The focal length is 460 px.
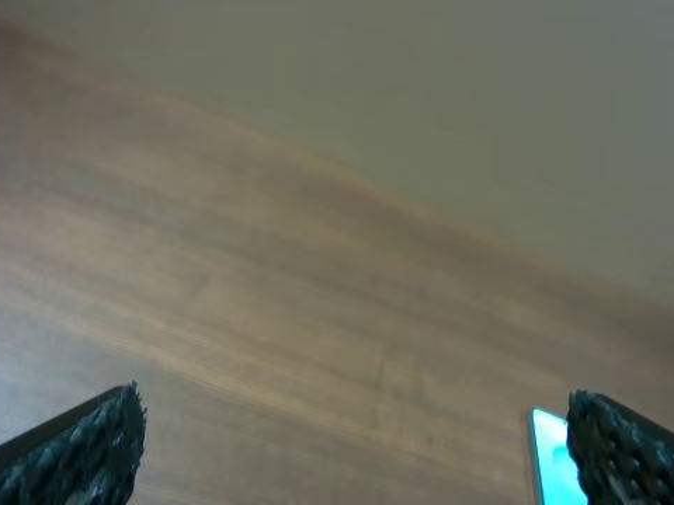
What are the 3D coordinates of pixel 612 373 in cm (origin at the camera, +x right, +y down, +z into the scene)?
(30.7, 13.5, 48.5)

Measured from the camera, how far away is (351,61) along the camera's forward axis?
1.797ft

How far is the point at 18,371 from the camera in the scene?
0.928 ft

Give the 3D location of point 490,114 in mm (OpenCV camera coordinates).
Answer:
(190, -171, 551)

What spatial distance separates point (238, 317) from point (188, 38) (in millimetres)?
390

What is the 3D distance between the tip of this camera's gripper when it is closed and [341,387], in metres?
0.27

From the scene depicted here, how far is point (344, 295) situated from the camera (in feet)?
1.42

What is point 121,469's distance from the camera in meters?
0.09

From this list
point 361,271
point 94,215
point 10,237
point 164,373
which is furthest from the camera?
point 361,271

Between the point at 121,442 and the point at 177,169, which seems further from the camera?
the point at 177,169

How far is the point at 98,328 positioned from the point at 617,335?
56.6 centimetres

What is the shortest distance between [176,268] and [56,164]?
0.16 m

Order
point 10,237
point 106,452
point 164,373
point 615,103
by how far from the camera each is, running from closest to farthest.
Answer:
point 106,452
point 164,373
point 10,237
point 615,103

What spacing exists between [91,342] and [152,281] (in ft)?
0.23

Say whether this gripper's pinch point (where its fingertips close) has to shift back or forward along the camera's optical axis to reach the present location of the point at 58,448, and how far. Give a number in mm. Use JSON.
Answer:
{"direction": "back", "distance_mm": 22}

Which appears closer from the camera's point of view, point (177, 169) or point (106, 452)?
point (106, 452)

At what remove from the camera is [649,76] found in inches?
19.32

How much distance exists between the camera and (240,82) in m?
0.59

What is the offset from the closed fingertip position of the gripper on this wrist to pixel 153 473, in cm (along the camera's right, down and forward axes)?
(-10.9, 9.2, 16.9)

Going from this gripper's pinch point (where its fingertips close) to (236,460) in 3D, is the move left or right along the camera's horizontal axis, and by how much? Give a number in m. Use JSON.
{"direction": "left", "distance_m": 0.067}

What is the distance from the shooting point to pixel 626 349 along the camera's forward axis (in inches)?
20.92

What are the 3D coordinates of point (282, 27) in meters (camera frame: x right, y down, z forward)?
(-0.063, -0.267, 0.541)

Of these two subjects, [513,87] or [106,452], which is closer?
[106,452]

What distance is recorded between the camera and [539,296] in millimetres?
553

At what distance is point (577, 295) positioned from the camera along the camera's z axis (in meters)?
0.59

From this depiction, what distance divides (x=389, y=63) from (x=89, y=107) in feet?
1.14

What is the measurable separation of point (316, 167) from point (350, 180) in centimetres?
4.7
